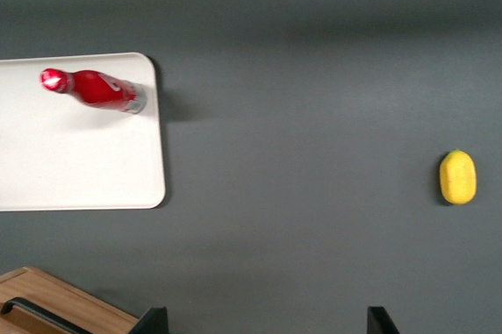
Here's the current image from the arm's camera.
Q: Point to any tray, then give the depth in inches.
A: (79, 162), 23.7 inches
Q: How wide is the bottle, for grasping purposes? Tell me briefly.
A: Just about 1.9 inches.
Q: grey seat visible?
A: No.
